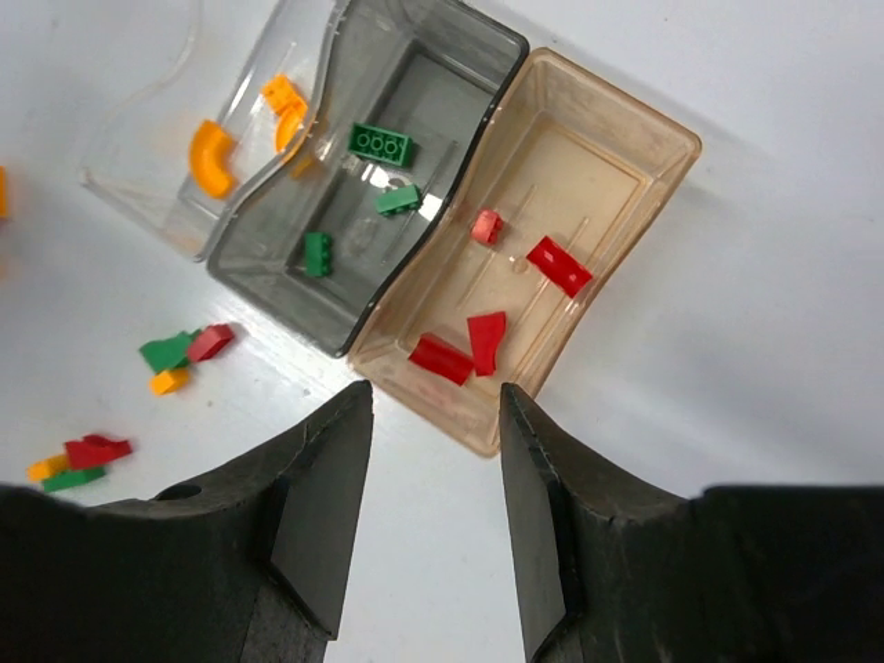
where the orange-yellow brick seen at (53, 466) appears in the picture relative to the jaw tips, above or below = below
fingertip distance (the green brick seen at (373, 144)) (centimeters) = 19
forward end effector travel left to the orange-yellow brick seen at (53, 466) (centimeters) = 7
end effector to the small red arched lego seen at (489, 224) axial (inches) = 5
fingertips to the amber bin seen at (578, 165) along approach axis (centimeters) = 17
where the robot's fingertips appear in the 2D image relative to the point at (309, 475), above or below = above
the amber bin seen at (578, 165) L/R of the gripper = right
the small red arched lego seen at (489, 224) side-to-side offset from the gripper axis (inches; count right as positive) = 1
